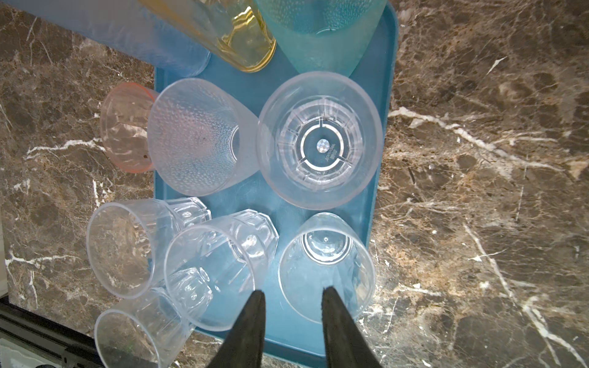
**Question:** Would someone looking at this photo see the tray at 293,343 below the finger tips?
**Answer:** yes

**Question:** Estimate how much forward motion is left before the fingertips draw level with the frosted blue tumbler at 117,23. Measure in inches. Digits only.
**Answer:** 4.9

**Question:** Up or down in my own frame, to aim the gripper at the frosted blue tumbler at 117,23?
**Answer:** up

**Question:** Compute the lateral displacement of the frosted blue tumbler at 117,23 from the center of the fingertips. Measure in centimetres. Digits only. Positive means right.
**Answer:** -12.8

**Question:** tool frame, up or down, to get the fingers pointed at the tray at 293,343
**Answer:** down

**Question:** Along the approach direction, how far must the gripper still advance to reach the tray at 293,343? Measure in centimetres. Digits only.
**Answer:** 8.5

